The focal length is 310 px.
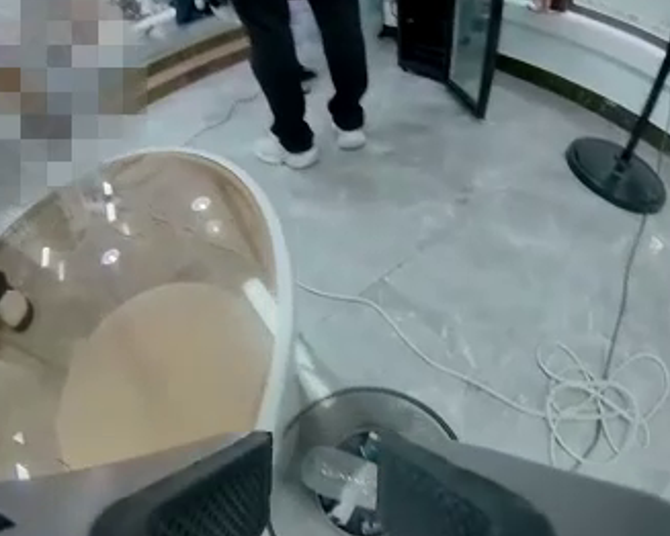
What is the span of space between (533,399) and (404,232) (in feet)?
1.753

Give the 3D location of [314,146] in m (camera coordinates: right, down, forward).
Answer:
(-0.077, -0.465, 1.129)

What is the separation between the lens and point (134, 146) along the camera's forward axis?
145.6 cm

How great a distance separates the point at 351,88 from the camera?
0.984 m

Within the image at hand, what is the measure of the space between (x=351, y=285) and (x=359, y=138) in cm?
63.7

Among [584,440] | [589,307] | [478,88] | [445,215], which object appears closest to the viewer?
[584,440]

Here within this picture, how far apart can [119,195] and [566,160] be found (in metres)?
1.362

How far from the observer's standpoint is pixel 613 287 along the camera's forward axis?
663mm

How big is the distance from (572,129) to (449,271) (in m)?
1.006

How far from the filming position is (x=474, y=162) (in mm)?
1005

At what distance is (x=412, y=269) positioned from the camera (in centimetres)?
78.3

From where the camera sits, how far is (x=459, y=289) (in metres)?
0.731

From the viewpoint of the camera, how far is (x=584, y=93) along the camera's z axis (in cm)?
115.5

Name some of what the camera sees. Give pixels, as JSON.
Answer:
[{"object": "bin", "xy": [357, 393]}]

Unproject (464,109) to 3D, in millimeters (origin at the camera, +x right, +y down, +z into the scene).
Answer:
(574, -708, 1233)

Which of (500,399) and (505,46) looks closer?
(500,399)

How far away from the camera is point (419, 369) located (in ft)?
2.080

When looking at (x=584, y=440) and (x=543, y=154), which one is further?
(x=543, y=154)
